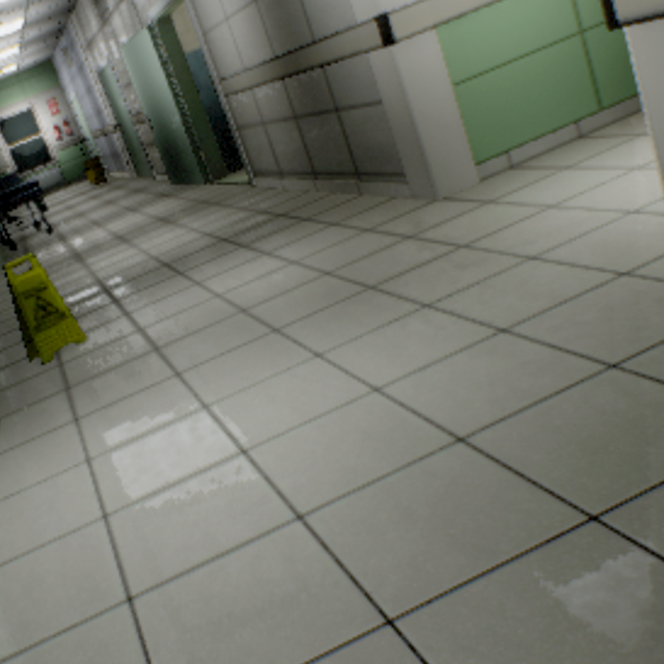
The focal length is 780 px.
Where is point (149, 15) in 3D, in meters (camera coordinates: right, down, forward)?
(-2.17, -3.78, 8.86)

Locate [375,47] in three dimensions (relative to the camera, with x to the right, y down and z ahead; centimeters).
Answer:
(23, -170, 473)

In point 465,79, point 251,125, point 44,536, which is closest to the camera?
point 44,536

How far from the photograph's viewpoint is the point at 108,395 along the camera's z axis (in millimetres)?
3516

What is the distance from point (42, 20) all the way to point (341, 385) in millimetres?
12770

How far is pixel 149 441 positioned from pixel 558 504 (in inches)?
59.9

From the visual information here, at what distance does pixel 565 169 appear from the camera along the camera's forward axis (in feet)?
15.4

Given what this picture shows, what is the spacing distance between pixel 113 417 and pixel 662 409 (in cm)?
204

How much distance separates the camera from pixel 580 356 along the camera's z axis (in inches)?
101

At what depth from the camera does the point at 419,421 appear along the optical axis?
8.09 feet

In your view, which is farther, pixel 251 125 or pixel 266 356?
pixel 251 125

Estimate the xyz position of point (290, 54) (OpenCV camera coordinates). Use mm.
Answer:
(-336, -2088, 5821)

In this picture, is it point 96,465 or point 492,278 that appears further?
point 492,278

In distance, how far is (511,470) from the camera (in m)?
2.11

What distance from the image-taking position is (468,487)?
2.09m

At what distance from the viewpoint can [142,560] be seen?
2161mm

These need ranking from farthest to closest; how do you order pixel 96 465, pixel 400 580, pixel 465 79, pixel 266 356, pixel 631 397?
1. pixel 465 79
2. pixel 266 356
3. pixel 96 465
4. pixel 631 397
5. pixel 400 580

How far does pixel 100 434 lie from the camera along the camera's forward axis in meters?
3.11

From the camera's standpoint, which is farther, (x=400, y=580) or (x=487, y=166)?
(x=487, y=166)

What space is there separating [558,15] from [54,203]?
13556 mm

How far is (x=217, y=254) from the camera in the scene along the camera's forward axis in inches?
221

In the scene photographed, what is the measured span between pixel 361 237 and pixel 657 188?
1.54 meters

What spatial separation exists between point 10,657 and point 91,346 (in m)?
2.66
